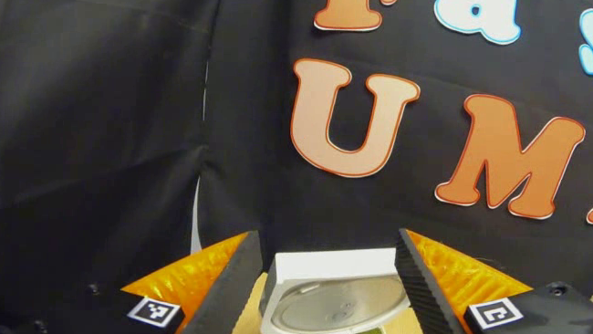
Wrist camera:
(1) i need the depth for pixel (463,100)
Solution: about 564 millimeters
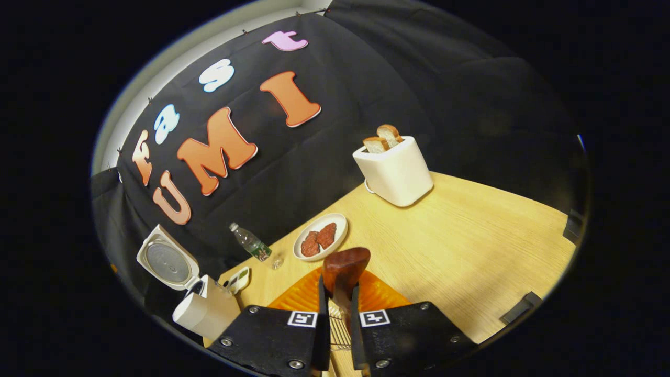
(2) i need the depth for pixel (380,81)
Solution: about 584 millimeters
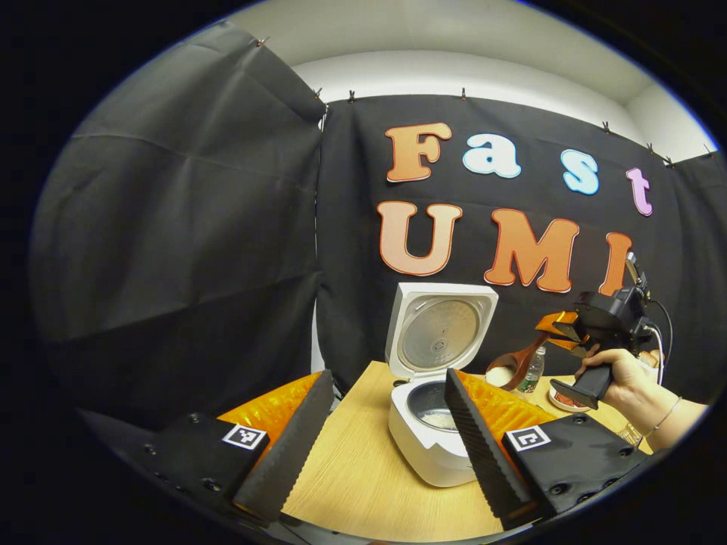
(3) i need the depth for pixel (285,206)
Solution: about 821 millimeters
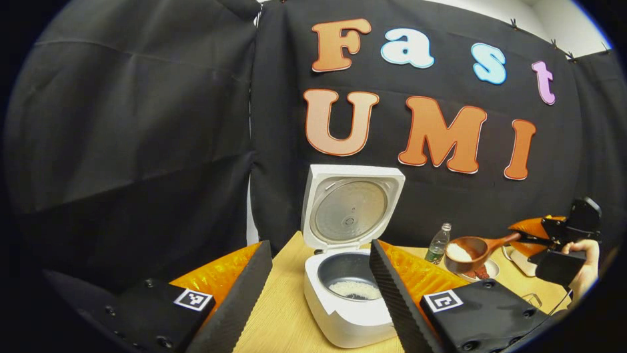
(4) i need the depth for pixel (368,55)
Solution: about 733 millimeters
